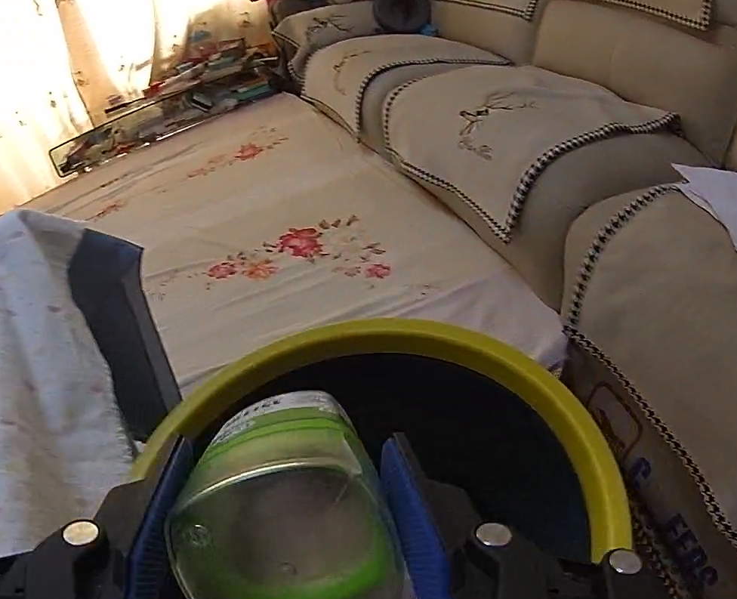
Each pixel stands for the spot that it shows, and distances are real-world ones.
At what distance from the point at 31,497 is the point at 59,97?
8.925 ft

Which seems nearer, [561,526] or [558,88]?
[561,526]

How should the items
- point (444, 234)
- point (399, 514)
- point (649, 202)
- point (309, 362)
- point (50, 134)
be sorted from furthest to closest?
point (50, 134)
point (444, 234)
point (649, 202)
point (309, 362)
point (399, 514)

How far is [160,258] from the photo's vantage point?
1.23 metres

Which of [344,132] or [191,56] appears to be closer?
[344,132]

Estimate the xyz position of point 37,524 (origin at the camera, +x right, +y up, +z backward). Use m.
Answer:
(-0.139, -0.097, -0.144)

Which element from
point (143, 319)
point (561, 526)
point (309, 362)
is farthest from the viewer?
point (143, 319)

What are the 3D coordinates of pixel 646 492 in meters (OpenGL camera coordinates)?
(0.519, -0.325, -0.676)

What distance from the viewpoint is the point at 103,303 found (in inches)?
16.25

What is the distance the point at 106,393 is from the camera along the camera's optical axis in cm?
26.3

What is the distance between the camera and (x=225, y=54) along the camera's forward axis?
2.15 m

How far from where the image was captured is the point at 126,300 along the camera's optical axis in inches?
17.93

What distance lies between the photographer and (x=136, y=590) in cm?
5.7

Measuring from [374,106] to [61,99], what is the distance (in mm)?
1938

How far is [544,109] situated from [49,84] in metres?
2.50

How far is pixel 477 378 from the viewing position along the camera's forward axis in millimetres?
234

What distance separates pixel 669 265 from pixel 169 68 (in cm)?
255.5

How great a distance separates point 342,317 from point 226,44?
6.700 ft

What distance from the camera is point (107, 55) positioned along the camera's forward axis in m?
2.03

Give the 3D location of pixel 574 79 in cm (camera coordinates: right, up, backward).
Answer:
(58.8, 60.0, -109.0)

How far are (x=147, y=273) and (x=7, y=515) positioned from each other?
1.16 meters

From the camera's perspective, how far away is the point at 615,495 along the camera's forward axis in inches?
6.40

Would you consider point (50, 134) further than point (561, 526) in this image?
Yes
